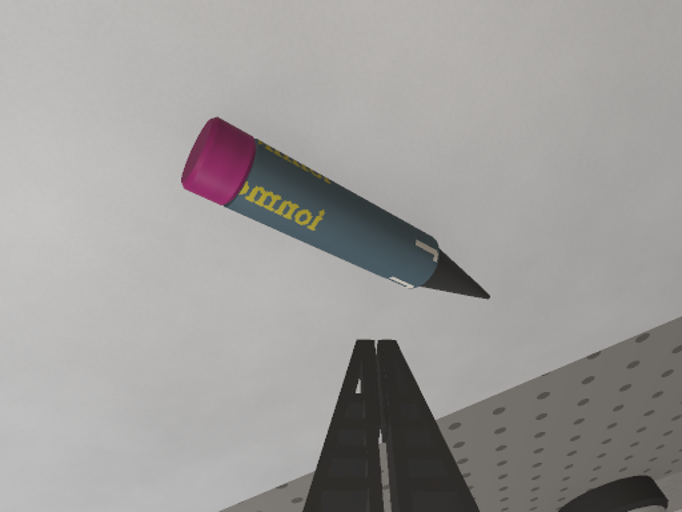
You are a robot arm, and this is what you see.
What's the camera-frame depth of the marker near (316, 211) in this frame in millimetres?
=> about 99 mm
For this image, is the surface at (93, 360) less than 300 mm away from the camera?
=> yes
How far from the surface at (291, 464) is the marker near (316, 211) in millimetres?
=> about 164 mm
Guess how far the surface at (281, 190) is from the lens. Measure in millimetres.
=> about 94 mm
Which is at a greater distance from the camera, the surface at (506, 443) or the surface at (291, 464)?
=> the surface at (506, 443)
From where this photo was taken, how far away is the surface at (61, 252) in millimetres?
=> about 111 mm
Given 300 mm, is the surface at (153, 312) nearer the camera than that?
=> yes
